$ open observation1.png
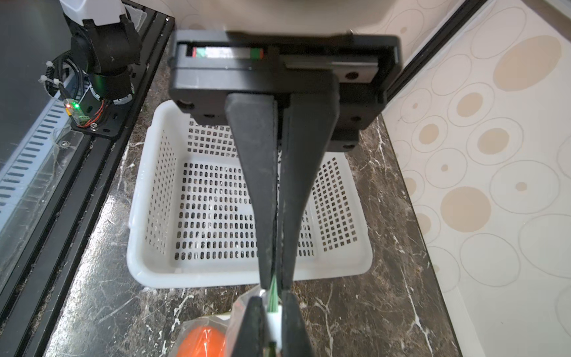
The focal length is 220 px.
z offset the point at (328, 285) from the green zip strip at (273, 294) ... 33.4 cm.
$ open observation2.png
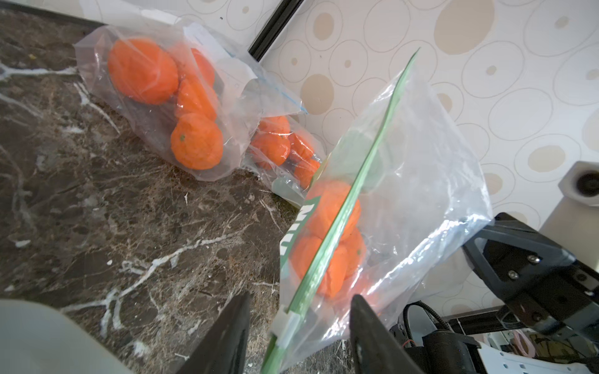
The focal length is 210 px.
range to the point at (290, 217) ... 41.9 cm.
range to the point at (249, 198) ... 36.1 cm.
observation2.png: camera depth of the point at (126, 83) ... 23.5 cm.
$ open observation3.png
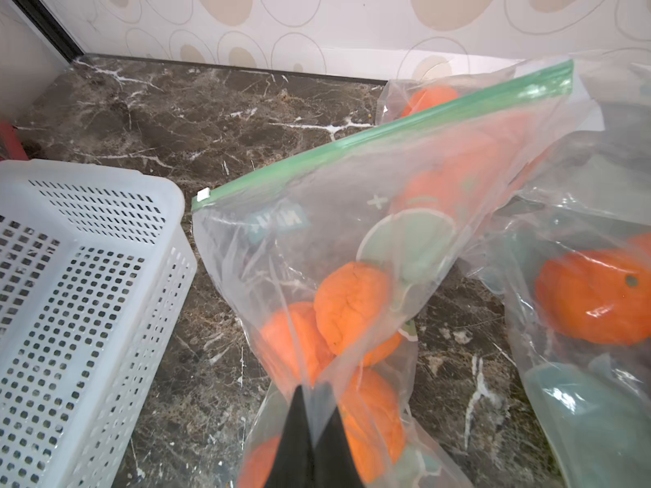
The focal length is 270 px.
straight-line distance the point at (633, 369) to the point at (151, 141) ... 61.9 cm.
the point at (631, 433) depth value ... 22.5 cm.
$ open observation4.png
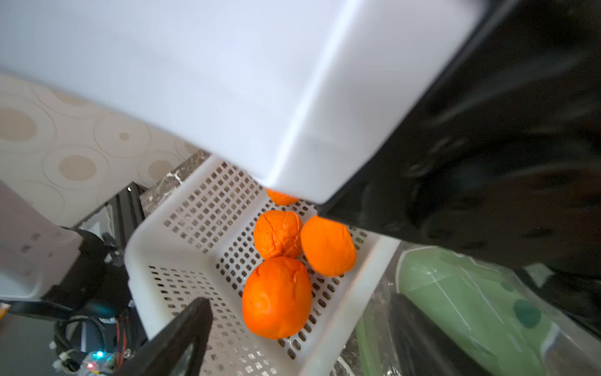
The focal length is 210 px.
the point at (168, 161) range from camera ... 57.2 cm.
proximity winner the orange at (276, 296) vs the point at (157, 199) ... The orange at (276, 296).
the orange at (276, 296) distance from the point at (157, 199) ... 40.3 cm.
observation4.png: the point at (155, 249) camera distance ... 26.1 cm.
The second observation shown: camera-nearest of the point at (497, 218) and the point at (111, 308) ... The point at (111, 308).
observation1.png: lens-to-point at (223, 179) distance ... 43.2 cm.
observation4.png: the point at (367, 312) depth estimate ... 23.2 cm.
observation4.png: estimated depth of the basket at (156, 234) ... 26.6 cm.
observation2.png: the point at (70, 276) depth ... 17.3 cm.
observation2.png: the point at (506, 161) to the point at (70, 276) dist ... 78.2 cm.
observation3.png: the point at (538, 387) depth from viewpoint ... 23.9 cm.
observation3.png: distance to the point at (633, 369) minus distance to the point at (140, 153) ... -17.3 cm.
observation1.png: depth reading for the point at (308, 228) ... 46.5 cm.
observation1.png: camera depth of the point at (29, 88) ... 35.6 cm.
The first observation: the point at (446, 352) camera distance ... 47.0 cm.
